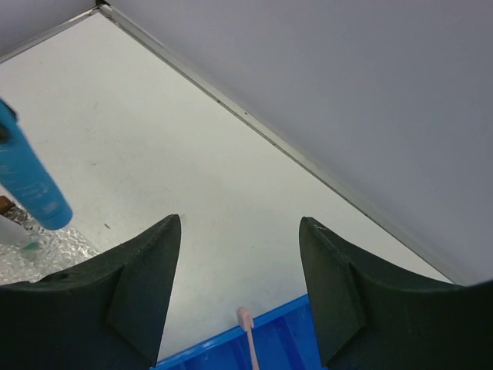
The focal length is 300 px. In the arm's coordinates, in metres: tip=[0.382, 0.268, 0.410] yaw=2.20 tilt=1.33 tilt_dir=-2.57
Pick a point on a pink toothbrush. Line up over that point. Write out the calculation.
Pink toothbrush: pixel (245, 319)
Spot straight below the gripper: (184, 300)
Gap right in the picture ~ 0.079 m
Gap up in the picture ~ -0.032 m
Picture right, in the arm's axes = (cos(yaw), sin(yaw)) = (cos(2.20), sin(2.20)) = (-0.589, 0.808)
Picture up, in the arm's axes = (-sin(yaw), cos(yaw)) = (-0.808, -0.589)
Move = gap right * picture right + gap up * picture up = 0.079 * (-0.589, 0.808) + (-0.032) * (-0.808, -0.589) = (-0.021, 0.083) m
New position = tip + move = (0.382, 0.268) + (-0.021, 0.083) = (0.361, 0.351) m
Distance to move = sqrt((-0.021)**2 + 0.083**2) = 0.086 m
Lined up to begin with (within 0.02 m)? 0.086 >= 0.02, so no
